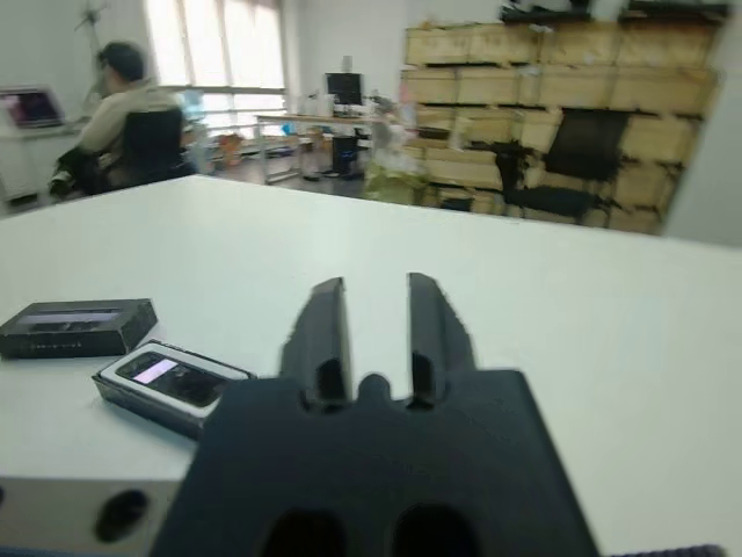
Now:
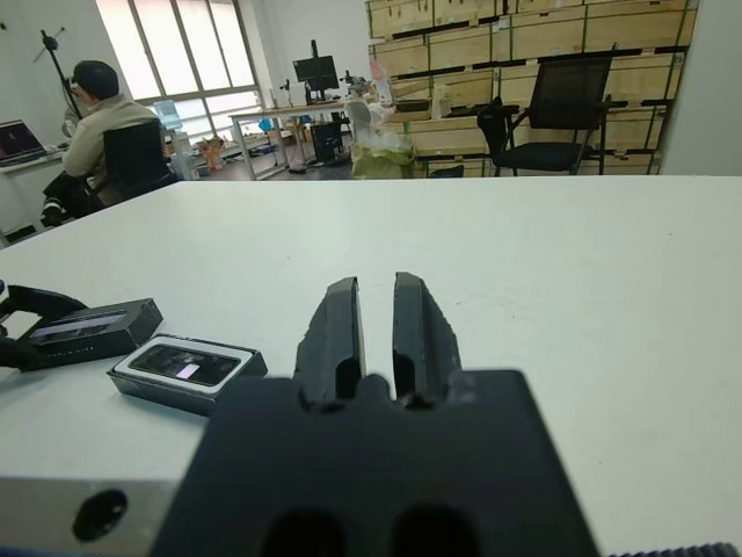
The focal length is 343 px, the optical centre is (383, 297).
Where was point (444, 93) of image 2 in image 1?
[465, 126]
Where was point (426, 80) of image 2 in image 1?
[450, 111]
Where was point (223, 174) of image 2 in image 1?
[237, 171]
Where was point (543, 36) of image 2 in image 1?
[569, 88]
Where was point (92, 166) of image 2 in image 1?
[108, 144]
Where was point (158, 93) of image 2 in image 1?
[187, 82]
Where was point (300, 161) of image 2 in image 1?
[315, 169]
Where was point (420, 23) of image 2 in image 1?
[453, 57]
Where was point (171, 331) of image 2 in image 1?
[164, 338]
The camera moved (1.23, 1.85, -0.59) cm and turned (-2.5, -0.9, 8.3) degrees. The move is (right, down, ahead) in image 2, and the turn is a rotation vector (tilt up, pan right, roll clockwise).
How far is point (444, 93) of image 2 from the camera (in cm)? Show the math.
In image 1: (465, 126)
Lens distortion: small
With the camera's turn undone = (465, 126) rotated by (2.5, 0.9, -8.3) degrees = (445, 95)
Parallax in y = 95 − 93 = 2 px, too small to triangulate
Estimated depth ≈ 258.0 cm
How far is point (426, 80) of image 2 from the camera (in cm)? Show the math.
In image 1: (450, 111)
Lens distortion: small
With the camera's turn undone = (450, 111) rotated by (2.5, 0.9, -8.3) degrees = (428, 82)
Parallax in x = 428 − 426 = 2 px, too small to triangulate
Estimated depth ≈ 266.4 cm
